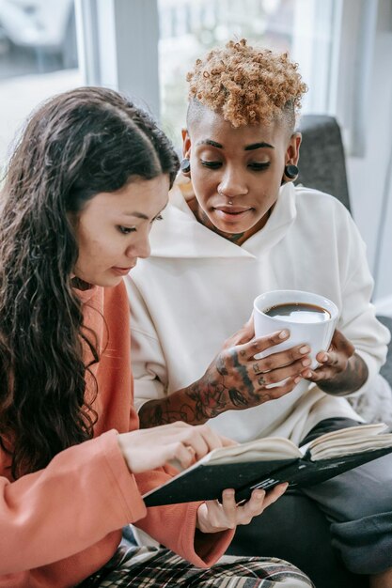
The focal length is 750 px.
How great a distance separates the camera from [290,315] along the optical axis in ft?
3.81

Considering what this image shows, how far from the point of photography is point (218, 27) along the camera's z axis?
2.25 m

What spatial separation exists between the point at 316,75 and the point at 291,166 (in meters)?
1.35

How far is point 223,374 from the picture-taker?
1.23m

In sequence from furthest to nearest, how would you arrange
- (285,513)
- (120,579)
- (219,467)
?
(285,513), (120,579), (219,467)

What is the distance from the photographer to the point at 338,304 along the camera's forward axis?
5.03 feet

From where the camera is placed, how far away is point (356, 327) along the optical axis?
5.11 feet

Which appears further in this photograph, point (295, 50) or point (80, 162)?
point (295, 50)

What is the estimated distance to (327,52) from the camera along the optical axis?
99.7 inches

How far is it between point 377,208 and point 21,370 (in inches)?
78.6

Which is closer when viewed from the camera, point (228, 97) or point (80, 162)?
point (80, 162)

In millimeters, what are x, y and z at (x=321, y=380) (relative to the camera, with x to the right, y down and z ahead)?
(233, 162, 1395)

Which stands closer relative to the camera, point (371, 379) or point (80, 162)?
point (80, 162)

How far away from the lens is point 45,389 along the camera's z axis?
1058 millimetres

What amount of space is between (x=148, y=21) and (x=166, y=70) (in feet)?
0.86

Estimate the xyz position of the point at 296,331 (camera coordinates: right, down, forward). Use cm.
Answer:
(15, 5, 109)

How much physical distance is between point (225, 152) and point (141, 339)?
0.38 m

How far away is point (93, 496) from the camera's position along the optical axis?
935mm

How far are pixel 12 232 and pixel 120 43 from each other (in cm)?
99

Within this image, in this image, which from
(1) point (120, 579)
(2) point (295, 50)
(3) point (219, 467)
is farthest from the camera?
(2) point (295, 50)

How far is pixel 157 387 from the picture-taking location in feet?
4.74

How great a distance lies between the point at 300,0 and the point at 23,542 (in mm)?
2063

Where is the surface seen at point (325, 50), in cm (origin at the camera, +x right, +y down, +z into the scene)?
(44, -82, 253)
